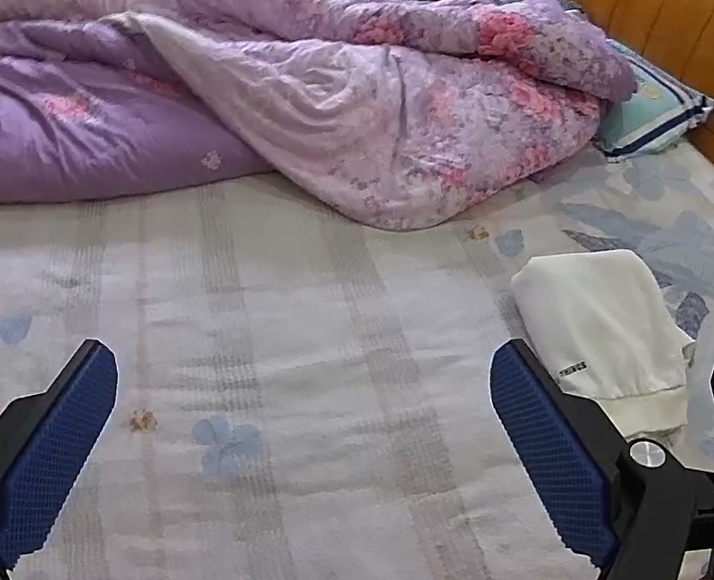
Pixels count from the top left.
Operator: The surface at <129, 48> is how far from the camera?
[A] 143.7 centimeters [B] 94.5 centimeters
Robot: B
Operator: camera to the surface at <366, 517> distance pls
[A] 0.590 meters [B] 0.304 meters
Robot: A
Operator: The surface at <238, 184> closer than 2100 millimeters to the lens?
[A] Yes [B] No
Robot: A
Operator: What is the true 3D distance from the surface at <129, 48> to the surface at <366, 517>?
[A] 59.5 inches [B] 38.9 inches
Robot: B
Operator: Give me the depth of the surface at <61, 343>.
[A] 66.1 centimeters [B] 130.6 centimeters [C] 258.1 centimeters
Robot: A
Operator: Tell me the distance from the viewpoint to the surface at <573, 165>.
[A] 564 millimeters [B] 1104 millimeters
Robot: B
